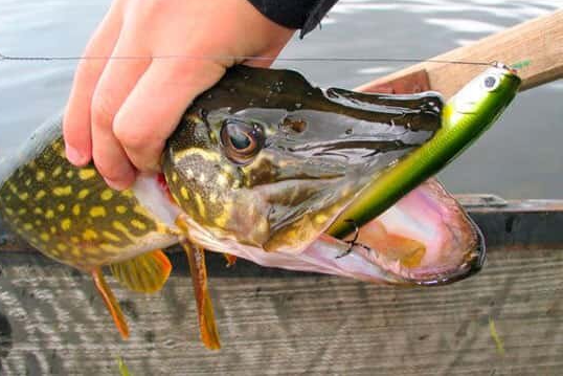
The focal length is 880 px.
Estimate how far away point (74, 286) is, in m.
0.649
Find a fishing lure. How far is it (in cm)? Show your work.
Position in the image: (438, 147)
Edge pixels: (332, 235), (514, 73)
Apparent size = √((514 - 332)² + (235 - 73)²) = 244 px
Actual size ≈ 11.6 cm
Depth = focal length · actual size / apparent size = 880 · 11.6 / 244 = 41.8 cm
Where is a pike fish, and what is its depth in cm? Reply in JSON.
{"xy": [263, 188], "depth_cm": 46.6}
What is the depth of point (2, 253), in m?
0.640
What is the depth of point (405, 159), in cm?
42.6
